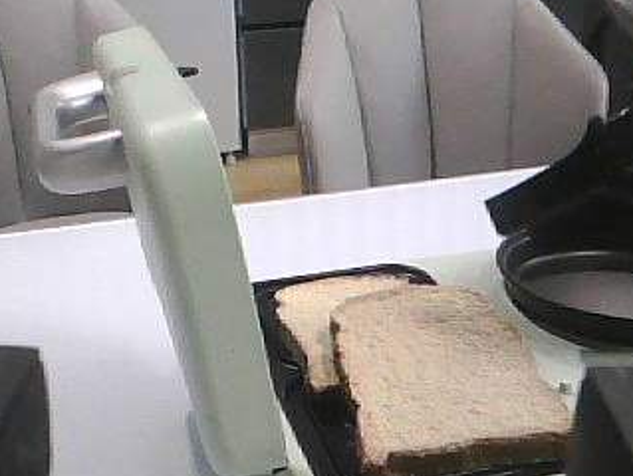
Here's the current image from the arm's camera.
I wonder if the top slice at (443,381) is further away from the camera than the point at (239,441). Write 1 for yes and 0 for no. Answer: 1
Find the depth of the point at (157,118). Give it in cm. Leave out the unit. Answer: 37.4
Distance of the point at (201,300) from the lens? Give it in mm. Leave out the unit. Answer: 373
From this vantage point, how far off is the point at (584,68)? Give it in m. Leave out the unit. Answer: 1.424
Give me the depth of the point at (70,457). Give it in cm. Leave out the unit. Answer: 57.9
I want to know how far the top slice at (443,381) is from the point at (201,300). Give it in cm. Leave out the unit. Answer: 16.7
